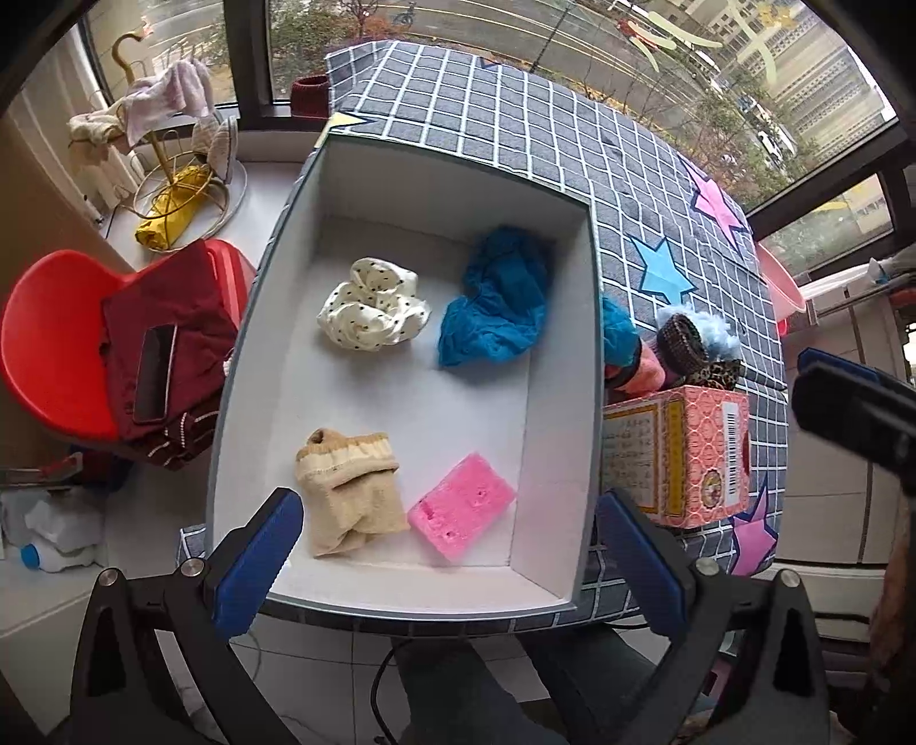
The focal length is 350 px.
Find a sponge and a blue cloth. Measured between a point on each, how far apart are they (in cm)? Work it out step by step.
Sponge: at (472, 495), depth ~ 24.2 cm
Blue cloth: at (494, 321), depth ~ 27.3 cm
Difference in the image plane ~ 13.0 cm
Depth difference = 27.3 - 24.2 = 3.1 cm
Total distance = sqrt(difference in the image plane**2 + depth difference**2) = sqrt(13.0**2 + 3.1**2) = 13.4 cm
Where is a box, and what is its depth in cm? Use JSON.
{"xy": [672, 449], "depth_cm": 15.9}
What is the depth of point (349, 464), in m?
0.210
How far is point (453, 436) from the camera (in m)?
0.266
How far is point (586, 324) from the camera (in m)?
0.218
